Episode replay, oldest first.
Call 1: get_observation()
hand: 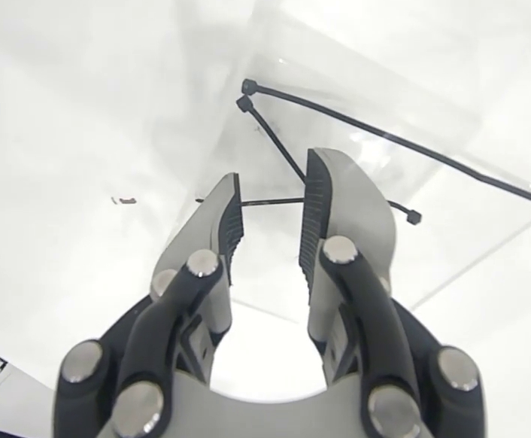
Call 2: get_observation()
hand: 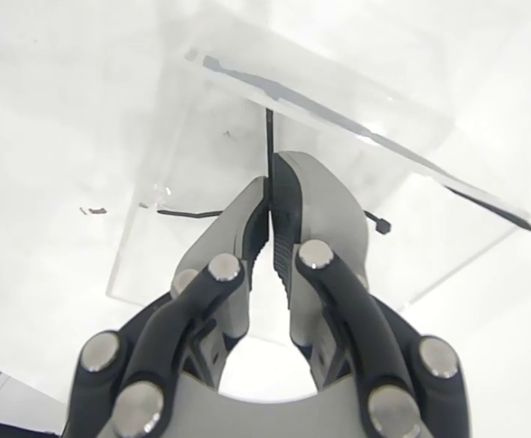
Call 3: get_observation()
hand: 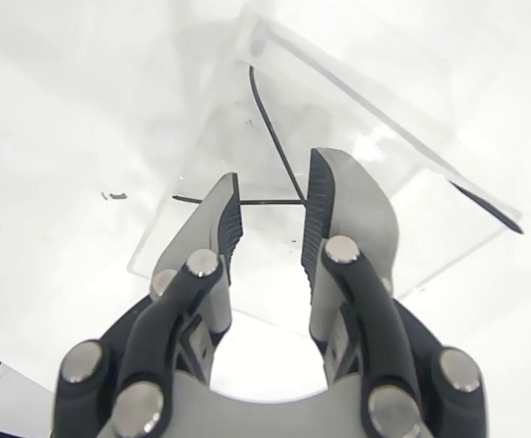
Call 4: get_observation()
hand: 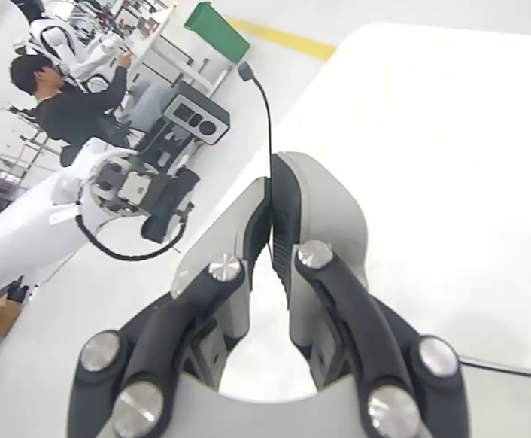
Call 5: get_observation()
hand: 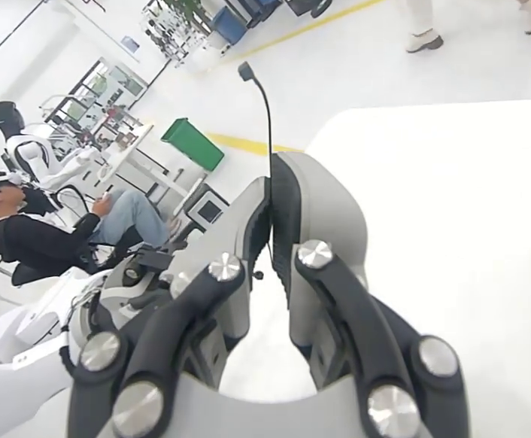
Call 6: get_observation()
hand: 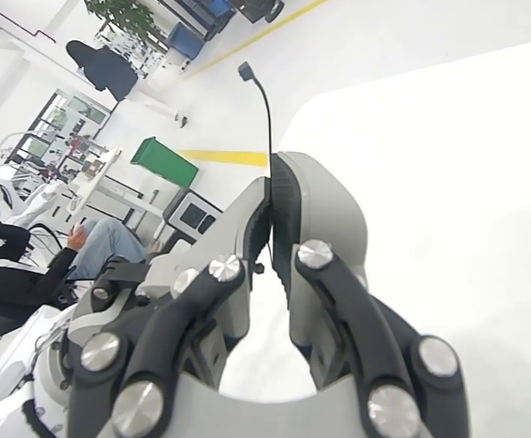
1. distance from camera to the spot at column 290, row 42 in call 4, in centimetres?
Around 213.3 cm.
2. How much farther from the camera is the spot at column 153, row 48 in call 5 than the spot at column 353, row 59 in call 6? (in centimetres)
390.6 cm.
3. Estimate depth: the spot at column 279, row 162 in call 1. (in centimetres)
Around 13.7 cm.
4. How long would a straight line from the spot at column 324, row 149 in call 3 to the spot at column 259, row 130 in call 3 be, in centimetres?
Around 2.8 cm.
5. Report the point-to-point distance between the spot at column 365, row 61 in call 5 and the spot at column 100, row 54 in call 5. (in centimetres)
Around 550.3 cm.
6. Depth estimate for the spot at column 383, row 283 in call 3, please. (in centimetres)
Around 8.4 cm.
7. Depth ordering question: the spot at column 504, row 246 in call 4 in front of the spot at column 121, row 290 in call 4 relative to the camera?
Yes.
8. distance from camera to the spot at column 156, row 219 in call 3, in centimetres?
Around 16.5 cm.
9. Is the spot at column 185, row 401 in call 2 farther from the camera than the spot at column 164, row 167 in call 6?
No.
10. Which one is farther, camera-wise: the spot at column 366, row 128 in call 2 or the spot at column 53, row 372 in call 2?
The spot at column 53, row 372 in call 2.
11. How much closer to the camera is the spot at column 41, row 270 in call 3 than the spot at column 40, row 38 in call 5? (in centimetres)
517.6 cm.
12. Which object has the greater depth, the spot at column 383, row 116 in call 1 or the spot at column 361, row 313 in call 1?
The spot at column 383, row 116 in call 1.
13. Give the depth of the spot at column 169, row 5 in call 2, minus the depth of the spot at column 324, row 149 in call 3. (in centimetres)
-2.9 cm.
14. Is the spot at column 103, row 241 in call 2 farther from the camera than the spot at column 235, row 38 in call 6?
No.
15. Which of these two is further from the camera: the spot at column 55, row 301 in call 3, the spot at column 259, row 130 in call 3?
The spot at column 55, row 301 in call 3.
